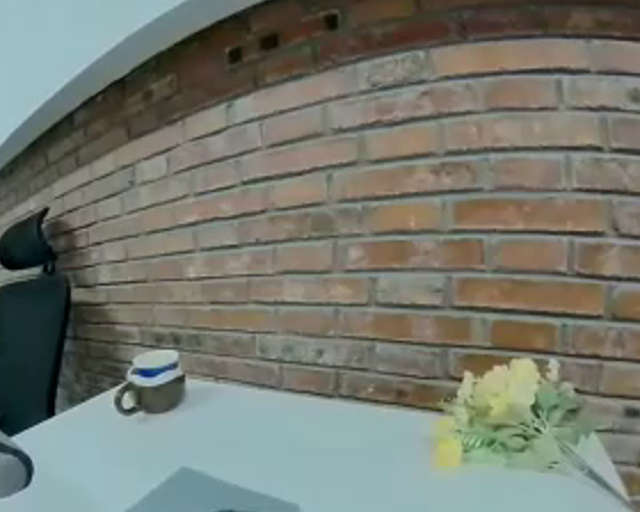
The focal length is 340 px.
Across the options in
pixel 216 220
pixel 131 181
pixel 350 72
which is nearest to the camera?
pixel 350 72

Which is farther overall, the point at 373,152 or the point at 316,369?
the point at 316,369

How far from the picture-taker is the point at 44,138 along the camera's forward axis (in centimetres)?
93.5

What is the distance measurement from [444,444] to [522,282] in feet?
0.943

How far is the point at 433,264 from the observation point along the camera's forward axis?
1.833ft

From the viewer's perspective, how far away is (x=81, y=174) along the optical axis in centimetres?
87.0

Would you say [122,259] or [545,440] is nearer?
[545,440]

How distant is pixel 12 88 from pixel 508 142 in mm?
1222

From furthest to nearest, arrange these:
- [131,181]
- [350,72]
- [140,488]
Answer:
[131,181] > [350,72] > [140,488]

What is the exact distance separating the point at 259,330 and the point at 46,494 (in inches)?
19.02

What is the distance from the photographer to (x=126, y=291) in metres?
0.829

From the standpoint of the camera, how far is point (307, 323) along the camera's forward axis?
25.27 inches

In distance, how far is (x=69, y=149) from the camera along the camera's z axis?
2.902 ft

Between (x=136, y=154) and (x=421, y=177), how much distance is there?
64.2 centimetres

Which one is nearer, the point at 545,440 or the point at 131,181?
the point at 545,440

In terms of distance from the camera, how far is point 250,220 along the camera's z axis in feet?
2.212

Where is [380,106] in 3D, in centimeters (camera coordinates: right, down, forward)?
(10.1, -24.1, 57.4)

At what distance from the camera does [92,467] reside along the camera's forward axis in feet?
1.024

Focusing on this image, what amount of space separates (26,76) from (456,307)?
117.7 centimetres

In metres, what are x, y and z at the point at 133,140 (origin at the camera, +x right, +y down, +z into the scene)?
(-0.433, -0.301, 0.776)

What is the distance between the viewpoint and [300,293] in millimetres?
645

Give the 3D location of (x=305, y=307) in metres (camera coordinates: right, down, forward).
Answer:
(-0.026, 0.094, 0.643)

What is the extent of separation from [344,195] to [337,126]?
116mm
